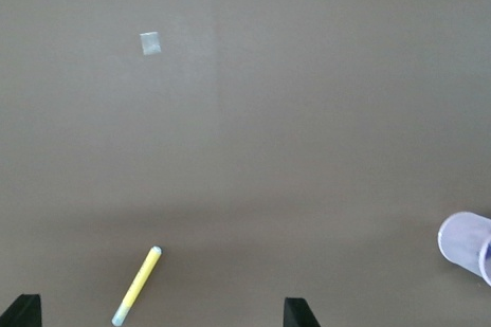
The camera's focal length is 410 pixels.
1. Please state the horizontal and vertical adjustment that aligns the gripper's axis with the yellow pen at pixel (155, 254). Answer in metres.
0.040 m to the left and 0.125 m down
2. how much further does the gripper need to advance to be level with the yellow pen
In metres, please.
0.420 m
